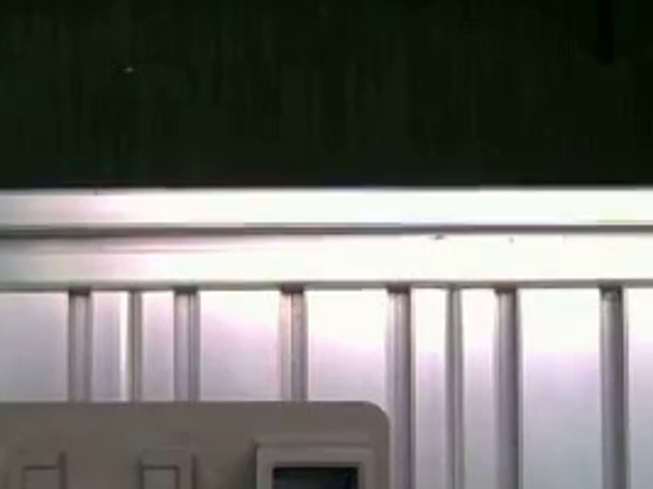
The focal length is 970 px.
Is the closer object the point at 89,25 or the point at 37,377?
the point at 37,377

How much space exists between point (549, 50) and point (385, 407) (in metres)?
0.948

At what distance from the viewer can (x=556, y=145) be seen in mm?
1208

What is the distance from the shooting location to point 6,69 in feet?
3.893

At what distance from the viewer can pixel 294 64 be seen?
120.4cm

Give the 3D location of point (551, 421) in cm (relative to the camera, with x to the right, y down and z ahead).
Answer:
(8.4, 6.6, 36.1)

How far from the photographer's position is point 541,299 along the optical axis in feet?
1.202

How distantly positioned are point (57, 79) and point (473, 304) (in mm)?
935

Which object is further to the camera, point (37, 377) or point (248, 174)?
point (248, 174)

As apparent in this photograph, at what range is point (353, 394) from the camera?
35.8cm

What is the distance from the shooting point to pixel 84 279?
358mm

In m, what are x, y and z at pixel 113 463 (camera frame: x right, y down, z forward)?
(-0.077, 0.079, 0.341)

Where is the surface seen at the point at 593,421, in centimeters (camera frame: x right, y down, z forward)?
(9.9, 6.6, 36.1)

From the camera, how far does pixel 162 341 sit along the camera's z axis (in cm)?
35.7

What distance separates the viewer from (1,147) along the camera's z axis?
1175 millimetres

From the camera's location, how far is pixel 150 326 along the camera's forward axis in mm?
357

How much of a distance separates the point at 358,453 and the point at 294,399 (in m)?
0.036

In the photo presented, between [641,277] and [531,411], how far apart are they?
0.065 metres

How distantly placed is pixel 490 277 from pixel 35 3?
0.980 m

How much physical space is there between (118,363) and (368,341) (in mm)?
93
